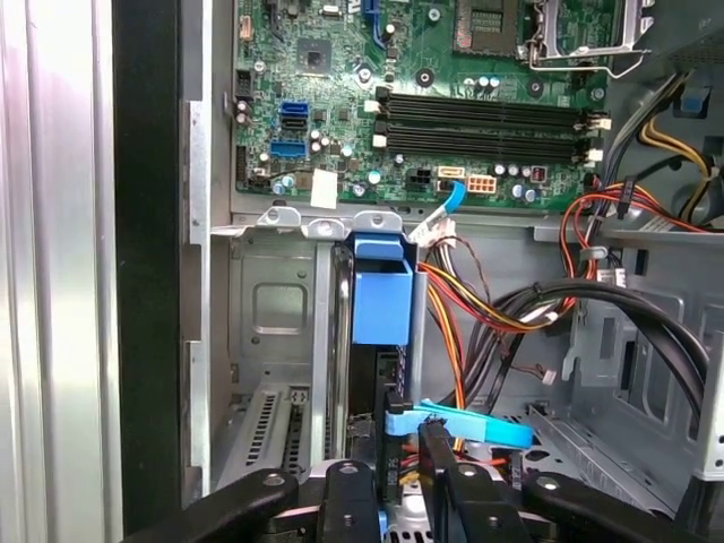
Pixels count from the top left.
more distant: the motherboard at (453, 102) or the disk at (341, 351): the motherboard
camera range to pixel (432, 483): 11.6 cm
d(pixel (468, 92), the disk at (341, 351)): 21.5 cm
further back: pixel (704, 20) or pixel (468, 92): pixel (468, 92)
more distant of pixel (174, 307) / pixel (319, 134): pixel (319, 134)
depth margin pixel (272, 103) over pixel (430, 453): 16.5 cm
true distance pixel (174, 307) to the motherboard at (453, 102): 23.1 cm
